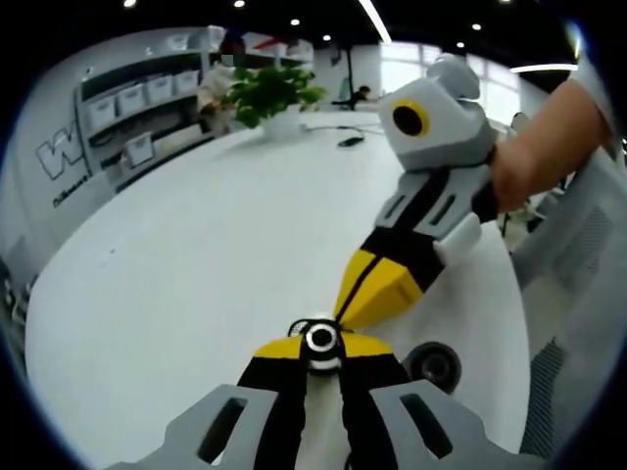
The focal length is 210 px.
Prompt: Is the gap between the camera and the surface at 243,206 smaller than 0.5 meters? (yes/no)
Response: Yes.

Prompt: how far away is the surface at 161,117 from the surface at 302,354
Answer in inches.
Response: Approx. 112.8 inches.

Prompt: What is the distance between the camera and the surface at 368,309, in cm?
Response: Approx. 10.7 centimeters.

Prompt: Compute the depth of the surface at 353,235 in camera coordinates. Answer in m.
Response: Approx. 0.232 meters.

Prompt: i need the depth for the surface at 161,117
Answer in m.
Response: Approx. 1.619 meters.

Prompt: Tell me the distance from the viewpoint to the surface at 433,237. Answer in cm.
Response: Approx. 9.9 centimeters.

